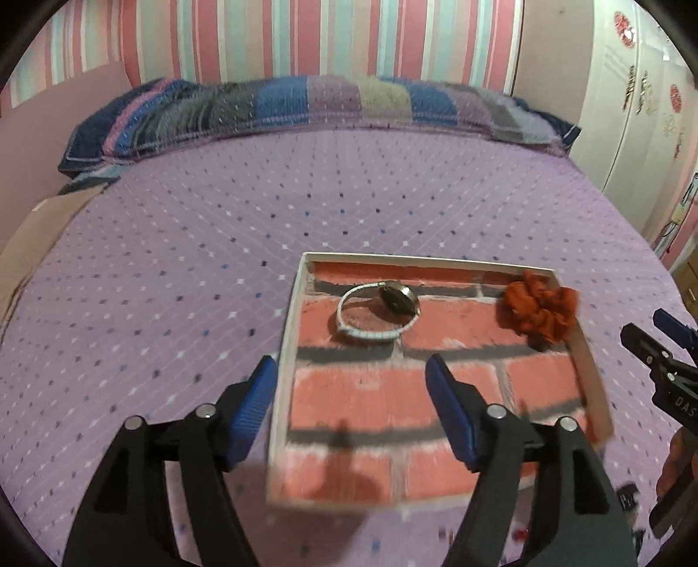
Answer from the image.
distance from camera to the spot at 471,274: 304 millimeters
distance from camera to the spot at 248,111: 673 millimeters
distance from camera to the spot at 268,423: 202 millimeters
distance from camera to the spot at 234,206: 420 millimeters
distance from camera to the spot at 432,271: 303 millimeters
